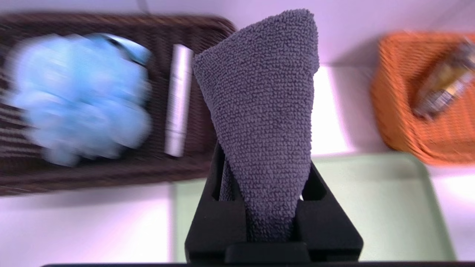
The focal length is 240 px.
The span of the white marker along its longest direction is 14.9 centimeters.
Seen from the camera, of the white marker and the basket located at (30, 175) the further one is the white marker.
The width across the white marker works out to 2.6 centimeters.
